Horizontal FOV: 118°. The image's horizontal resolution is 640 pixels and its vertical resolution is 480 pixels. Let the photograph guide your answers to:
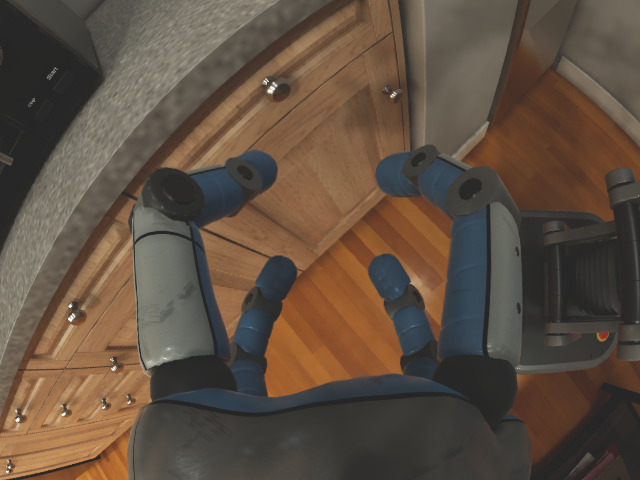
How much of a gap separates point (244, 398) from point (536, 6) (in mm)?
943

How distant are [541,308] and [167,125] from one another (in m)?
0.886

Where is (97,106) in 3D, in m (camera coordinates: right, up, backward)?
(-0.267, 0.160, -0.280)

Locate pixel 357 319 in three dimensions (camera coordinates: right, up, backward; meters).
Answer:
(0.129, -0.273, -1.032)

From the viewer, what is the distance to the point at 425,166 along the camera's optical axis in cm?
8.5

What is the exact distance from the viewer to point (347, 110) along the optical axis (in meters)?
0.510

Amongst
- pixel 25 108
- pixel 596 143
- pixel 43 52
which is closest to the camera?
pixel 43 52

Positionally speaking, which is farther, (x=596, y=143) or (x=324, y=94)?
(x=596, y=143)

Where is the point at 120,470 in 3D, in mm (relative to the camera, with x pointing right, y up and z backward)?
(-1137, -1314, -1153)

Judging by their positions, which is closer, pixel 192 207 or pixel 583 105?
pixel 192 207

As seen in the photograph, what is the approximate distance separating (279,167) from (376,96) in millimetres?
223

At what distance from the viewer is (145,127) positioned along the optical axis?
0.810 feet

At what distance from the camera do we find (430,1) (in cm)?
33.9

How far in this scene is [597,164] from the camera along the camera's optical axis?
2.879 feet

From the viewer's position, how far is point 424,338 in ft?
0.373

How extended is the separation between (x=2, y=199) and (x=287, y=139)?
450mm

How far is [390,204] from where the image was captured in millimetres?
1093

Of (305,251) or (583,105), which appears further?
(583,105)

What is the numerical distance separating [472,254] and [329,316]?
3.419ft

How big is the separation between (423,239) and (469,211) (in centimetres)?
102.4

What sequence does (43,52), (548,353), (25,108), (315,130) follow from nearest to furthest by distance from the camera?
(43,52), (25,108), (315,130), (548,353)

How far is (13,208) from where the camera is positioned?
0.946 ft

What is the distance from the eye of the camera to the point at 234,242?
0.590m
